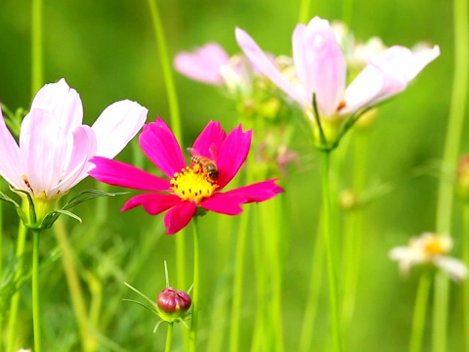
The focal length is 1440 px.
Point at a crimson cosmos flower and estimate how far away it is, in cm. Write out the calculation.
Position in the image: (185, 176)
Edge pixels: (89, 172), (282, 190)
Apparent size = √((282 − 89)² + (190 − 172)²) = 194 px
True size ≈ 6.1 cm
Distance = focal length × true size / apparent size = 1440 × 6.1 / 194 = 45.3 cm
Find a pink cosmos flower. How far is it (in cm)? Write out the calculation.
Position in the image: (331, 71)
Edge pixels: (251, 62), (413, 77)
Apparent size = √((413 − 251)² + (77 − 62)²) = 163 px
True size ≈ 5.5 cm
Distance = focal length × true size / apparent size = 1440 × 5.5 / 163 = 48.6 cm
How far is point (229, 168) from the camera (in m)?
0.462
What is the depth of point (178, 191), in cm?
45.9
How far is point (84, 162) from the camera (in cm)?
43.9
